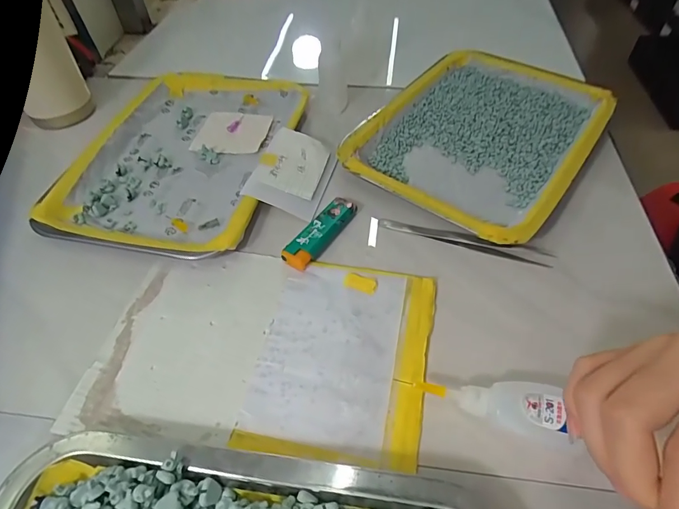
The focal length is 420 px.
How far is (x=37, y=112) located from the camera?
455 mm

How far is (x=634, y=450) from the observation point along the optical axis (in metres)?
0.15

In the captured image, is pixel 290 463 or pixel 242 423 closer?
pixel 290 463

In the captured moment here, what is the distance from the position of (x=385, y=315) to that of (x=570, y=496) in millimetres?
143

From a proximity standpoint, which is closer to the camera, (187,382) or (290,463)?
(290,463)

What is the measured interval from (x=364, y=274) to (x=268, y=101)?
0.856 feet

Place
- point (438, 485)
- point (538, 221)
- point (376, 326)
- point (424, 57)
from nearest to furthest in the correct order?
point (438, 485) → point (376, 326) → point (538, 221) → point (424, 57)

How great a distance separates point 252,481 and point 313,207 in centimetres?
21.5

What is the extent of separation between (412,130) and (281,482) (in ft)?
1.10

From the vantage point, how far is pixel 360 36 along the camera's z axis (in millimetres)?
1072

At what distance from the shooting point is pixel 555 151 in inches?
15.69

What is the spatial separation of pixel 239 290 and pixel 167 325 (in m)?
0.06

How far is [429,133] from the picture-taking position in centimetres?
41.8

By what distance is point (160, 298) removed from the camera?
1.010 feet

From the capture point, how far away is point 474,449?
236 mm

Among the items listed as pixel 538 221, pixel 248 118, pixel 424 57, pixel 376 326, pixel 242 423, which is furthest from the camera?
pixel 424 57

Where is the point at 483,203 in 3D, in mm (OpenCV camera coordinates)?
(127, -44, 365)

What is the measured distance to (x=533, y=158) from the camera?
1.281 feet

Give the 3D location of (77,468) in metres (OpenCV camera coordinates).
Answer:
(-0.143, 0.117, 0.228)

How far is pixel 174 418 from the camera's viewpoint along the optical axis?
0.828 feet

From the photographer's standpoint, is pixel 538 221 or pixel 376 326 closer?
pixel 376 326

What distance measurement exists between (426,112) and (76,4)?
469 millimetres

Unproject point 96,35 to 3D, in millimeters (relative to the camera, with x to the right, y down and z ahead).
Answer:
(-335, -302, 574)
